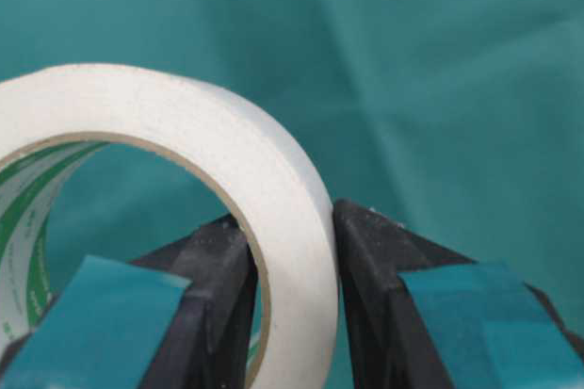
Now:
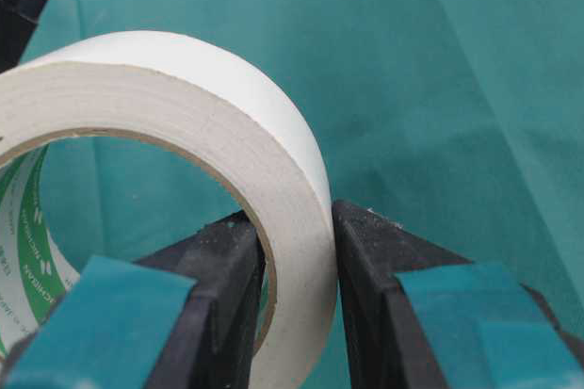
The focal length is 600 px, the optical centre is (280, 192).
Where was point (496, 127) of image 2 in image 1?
[335, 108]
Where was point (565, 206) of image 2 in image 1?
[397, 186]
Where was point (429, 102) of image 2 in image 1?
[271, 82]
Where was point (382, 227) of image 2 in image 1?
on the gripper
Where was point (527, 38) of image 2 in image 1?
[360, 9]
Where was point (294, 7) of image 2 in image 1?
out of view
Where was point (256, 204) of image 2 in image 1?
moved
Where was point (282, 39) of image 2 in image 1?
[110, 6]
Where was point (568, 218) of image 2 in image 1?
[399, 198]
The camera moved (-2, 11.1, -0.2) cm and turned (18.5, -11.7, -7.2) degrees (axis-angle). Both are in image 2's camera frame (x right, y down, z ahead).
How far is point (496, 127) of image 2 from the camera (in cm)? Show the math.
Same point in image 1: (335, 108)
Lens distortion: small
Without the rotation = (335, 108) rotated by (-18.5, 11.7, 7.2) degrees = (463, 320)
Parallax in y = 320 − 127 = 193 px
Pixels from centre = 320 − 192 = 128 px
Depth = (focal length × move down − pixels from centre × move ahead) ÷ parallax = (600 × 11.1 − 128 × (-0.2)) ÷ 193 = (6660 − (-25.6)) ÷ 193 = 6685.6 ÷ 193 = 34.6 cm
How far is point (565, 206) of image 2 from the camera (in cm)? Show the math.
Same point in image 1: (397, 186)
Lens distortion: small
Without the rotation = (397, 186) rotated by (-18.5, 11.7, 7.2) degrees = (530, 418)
Parallax in y = 418 − 206 = 212 px
Pixels from centre = 418 − 192 = 226 px
Depth = (focal length × move down − pixels from centre × move ahead) ÷ parallax = (600 × 11.1 − 226 × (-0.2)) ÷ 212 = (6660 − (-45.2)) ÷ 212 = 6705.2 ÷ 212 = 31.6 cm
